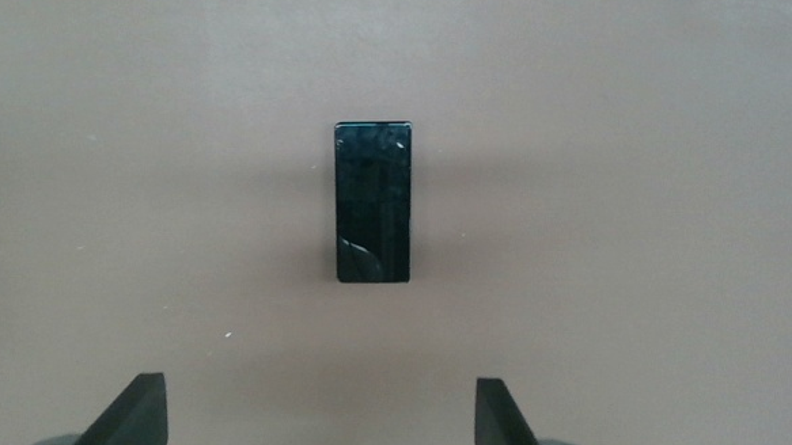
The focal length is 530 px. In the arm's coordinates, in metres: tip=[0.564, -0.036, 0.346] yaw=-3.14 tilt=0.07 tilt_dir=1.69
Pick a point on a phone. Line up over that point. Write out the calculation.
Phone: at (374, 204)
Going straight down, the gripper lands at: (343, 196)
Error right in the picture ≈ 0.030 m
Error up in the picture ≈ -0.008 m
Picture right, in the arm's axes = (cos(yaw), sin(yaw)) = (cos(-3.14), sin(-3.14)) = (-1.000, -0.002)
Picture up, in the arm's axes = (-sin(yaw), cos(yaw)) = (0.002, -1.000)
Move = error right × picture right + error up × picture up = 0.030 × (-1.000, -0.002) + (-0.008) × (0.002, -1.000) = (-0.030, 0.008) m
Goal = tip + move = (0.564, -0.036) + (-0.030, 0.008) = (0.534, -0.028) m
Length of the move = √((-0.030)² + 0.008²) = 0.031 m
Lined up before the move (within 0.02 m)? 0.031 ≥ 0.02, so no
